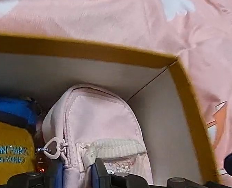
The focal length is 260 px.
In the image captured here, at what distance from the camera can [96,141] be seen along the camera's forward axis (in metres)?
0.151

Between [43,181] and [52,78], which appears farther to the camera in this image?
[52,78]

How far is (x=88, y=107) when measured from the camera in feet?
0.542

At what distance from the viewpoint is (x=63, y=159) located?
131mm

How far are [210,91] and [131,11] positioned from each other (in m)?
0.135

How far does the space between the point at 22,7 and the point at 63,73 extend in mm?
152

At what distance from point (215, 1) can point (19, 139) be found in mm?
547

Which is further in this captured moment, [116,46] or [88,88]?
[88,88]

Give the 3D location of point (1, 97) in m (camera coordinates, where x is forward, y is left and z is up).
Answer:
(0.152, 0.072, -0.002)

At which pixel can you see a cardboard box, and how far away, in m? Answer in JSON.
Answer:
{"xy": [9, 45], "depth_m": 0.119}

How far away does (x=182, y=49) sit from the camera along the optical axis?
33.5 cm

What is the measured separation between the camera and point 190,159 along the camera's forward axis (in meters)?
0.172

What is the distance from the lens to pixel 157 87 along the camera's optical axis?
0.198 meters

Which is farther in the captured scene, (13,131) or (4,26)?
(4,26)

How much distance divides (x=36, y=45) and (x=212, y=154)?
12.7 centimetres

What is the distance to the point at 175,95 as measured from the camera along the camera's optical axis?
18.6 centimetres

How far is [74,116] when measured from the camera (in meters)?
0.153

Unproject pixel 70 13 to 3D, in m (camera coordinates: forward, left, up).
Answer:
(0.274, 0.049, 0.091)

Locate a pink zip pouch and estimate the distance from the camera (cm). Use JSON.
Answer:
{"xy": [96, 123], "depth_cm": 16.3}
